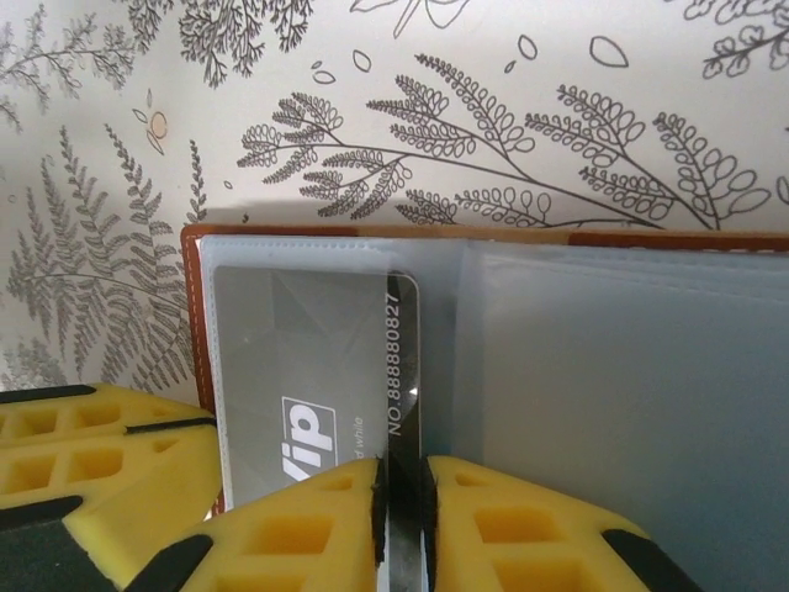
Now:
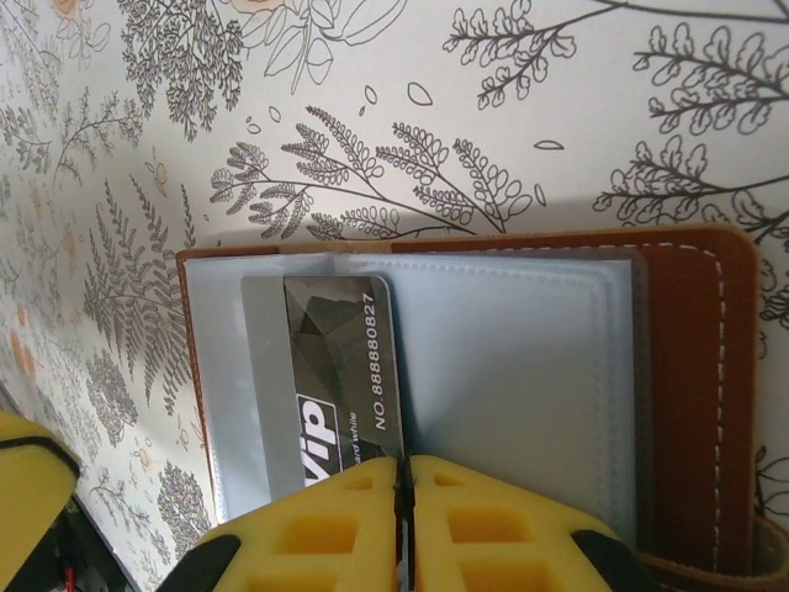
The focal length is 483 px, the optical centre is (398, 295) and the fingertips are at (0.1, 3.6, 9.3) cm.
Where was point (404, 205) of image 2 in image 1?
[563, 189]
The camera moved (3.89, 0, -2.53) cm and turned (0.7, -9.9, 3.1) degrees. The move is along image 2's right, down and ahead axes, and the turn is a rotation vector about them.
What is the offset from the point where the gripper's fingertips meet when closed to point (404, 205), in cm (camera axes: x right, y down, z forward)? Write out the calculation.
Match in image 1: (563, 189)
Lens distortion: small
Corrected for the turn = (563, 189) rotated by (-0.7, 9.9, -3.1) degrees = (656, 175)
Disparity in x = 656 - 404 = 252 px
Pixels from centre = 656 - 398 = 258 px
Depth = (focal length × move right - pixels from centre × move ahead) / disparity = (483 × 3.89 - 258 × (-2.53)) / 252 = (1878.87 - (-652.74)) / 252 = 2531.61 / 252 = 10.0 cm
Right of the camera = (x - centre x) × depth / focal length = (404 - 398) × 10.0 / 483 = 0.1 cm
Down from the camera = (y - centre y) × depth / focal length = (205 - 295) × 10.0 / 483 = -1.9 cm
Offset = (right, down, depth) - fingertips = (0.1, -1.9, 10.0) - (0.1, 3.6, 9.3) = (0.0, -5.5, 0.7) cm
Would the fingertips close on that exact spot? no
